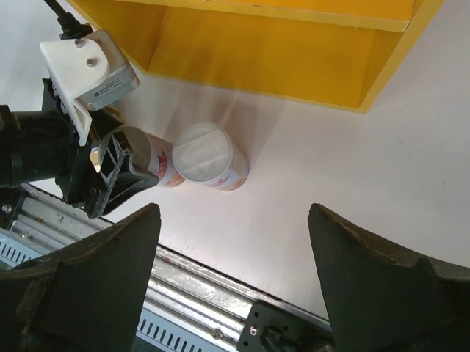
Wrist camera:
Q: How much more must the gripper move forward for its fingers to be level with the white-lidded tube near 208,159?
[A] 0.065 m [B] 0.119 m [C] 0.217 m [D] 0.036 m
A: B
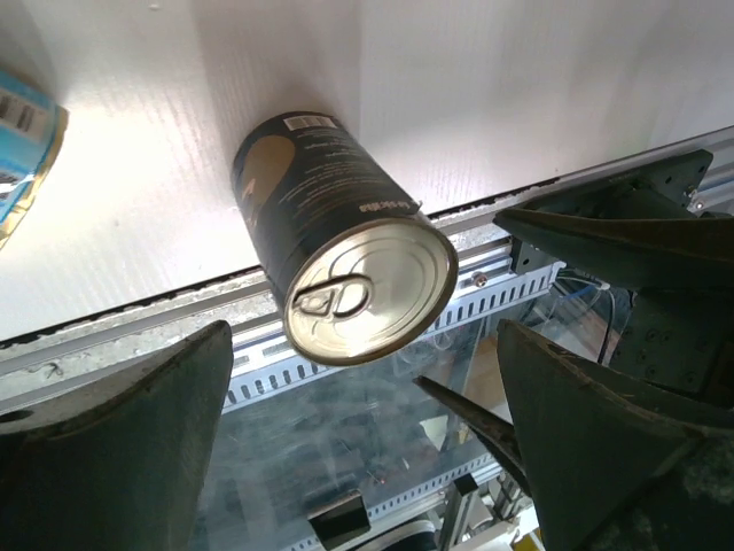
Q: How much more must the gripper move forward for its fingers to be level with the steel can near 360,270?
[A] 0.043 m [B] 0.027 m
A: B
